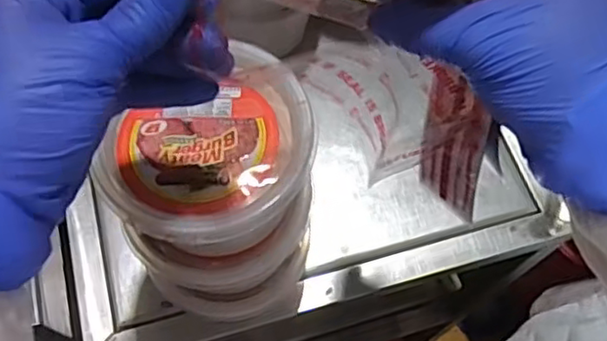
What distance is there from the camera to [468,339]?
53.38 inches

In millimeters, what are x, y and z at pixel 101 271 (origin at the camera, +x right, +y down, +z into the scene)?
(-169, 82, 528)

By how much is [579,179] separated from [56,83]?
18.3 centimetres

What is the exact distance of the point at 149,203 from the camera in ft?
1.075

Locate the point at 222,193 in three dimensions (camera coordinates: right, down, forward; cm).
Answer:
(-4.3, 1.1, 33.1)

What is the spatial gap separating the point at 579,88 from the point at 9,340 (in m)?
0.217

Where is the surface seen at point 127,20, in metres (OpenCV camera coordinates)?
(-0.064, -0.054, 0.223)

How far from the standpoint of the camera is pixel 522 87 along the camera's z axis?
23.1 centimetres

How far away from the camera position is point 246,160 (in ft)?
1.114

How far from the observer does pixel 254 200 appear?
1.084ft

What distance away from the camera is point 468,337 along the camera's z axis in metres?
1.356

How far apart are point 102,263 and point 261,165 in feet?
0.826

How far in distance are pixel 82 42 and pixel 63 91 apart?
19 millimetres

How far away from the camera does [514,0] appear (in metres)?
0.231

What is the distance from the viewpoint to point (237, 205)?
32.8 centimetres

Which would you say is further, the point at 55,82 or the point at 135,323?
the point at 135,323

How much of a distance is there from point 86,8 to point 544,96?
6.64 inches

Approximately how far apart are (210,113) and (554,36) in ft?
0.627

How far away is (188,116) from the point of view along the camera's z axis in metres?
0.350
